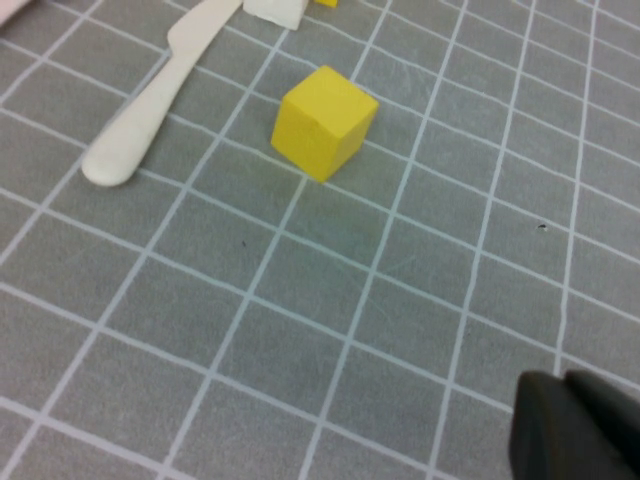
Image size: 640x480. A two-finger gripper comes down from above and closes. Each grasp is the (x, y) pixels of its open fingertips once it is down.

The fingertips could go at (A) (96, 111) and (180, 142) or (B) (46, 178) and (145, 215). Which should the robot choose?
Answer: A

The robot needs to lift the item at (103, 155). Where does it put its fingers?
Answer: [[65, 107], [200, 164]]

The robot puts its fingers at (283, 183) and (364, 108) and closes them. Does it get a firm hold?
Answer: Yes

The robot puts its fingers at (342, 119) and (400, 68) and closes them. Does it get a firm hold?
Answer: No

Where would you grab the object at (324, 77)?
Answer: [[276, 105], [363, 171]]

